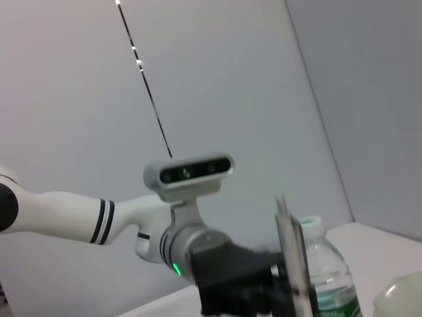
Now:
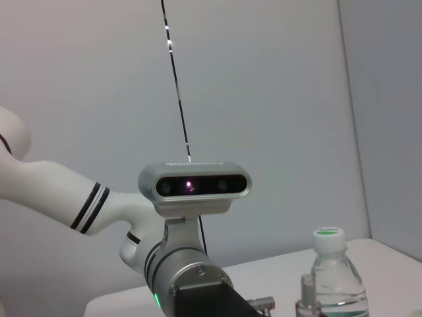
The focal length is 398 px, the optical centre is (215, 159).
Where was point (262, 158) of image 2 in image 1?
[243, 162]
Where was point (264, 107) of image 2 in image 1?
[239, 115]
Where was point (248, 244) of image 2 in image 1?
[243, 243]
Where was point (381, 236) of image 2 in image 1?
[362, 217]
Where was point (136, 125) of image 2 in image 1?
[122, 148]
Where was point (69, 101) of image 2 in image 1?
[56, 135]
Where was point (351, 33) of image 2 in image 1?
[308, 37]
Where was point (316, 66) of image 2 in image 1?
[281, 71]
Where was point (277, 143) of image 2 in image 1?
[255, 146]
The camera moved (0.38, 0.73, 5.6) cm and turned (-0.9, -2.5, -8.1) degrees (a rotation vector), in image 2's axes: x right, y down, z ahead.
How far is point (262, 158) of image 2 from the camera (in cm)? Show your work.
Same point in image 1: (243, 162)
Lens distortion: small
Without the rotation = (243, 162) rotated by (0.9, 2.5, 8.1) degrees = (260, 161)
Parallax in y = 161 - 158 = 3 px, too small to triangulate
Estimated depth ≈ 84.4 cm
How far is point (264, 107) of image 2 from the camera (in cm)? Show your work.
Same point in image 1: (239, 115)
Lens distortion: small
Without the rotation = (239, 115) rotated by (0.9, 2.5, 8.1) degrees = (263, 114)
Parallax in y = 114 - 107 = 7 px, too small to triangulate
Estimated depth ≈ 83.1 cm
